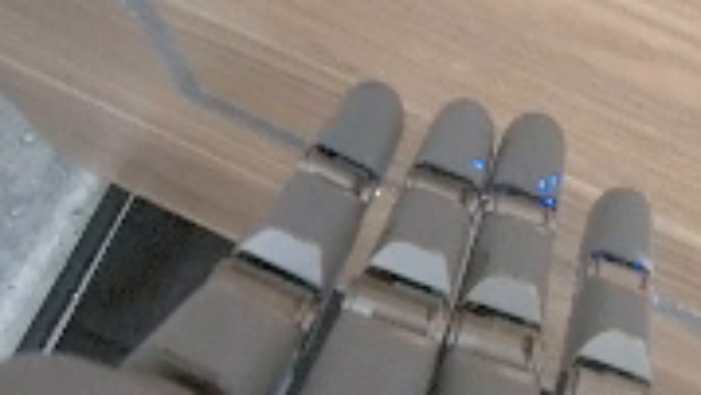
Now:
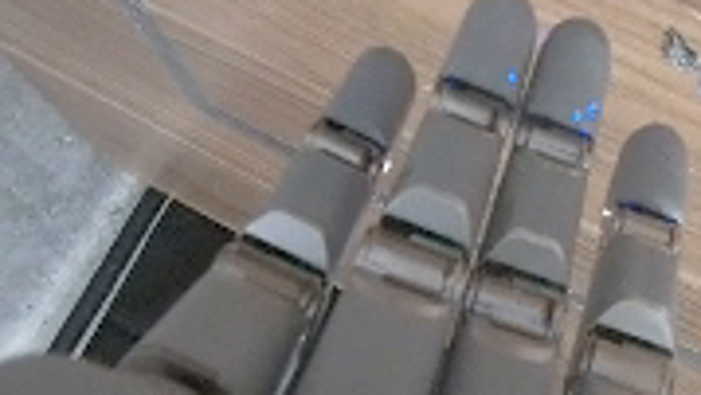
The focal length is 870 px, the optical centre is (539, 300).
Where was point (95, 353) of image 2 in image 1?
[79, 355]
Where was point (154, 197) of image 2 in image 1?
[116, 195]
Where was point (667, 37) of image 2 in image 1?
out of view
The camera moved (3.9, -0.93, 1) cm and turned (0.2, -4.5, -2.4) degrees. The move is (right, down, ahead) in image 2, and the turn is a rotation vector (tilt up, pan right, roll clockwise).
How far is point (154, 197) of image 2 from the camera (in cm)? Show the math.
Match in image 1: (116, 195)
Lens distortion: small, but non-square pixels can throw off triangulation
Estimated depth ≈ 77.2 cm
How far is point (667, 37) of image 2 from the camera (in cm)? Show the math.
Match in image 1: out of view, so can't triangulate
Estimated depth ≈ 23.1 cm
